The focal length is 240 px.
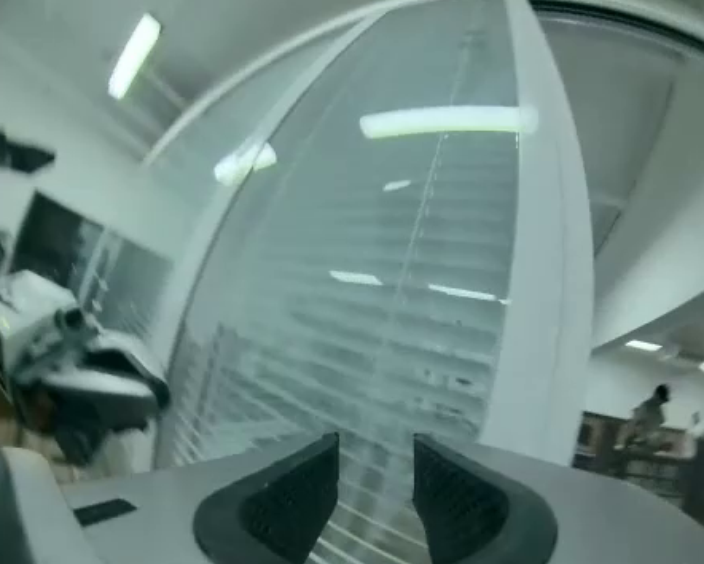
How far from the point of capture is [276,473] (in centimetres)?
5.9

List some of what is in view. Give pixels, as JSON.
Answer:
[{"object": "blinds", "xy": [389, 319]}]

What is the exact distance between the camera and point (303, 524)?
0.200 feet

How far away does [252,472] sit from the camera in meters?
0.059

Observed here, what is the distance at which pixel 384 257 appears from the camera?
23.0cm

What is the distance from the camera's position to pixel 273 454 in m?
0.070

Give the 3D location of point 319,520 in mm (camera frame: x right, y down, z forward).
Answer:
(-15, 94, 68)

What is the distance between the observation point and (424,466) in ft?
0.249

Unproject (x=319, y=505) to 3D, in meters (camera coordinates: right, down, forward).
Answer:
(-0.015, 0.086, 0.070)

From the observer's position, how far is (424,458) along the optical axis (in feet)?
0.250

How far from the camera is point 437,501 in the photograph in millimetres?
64
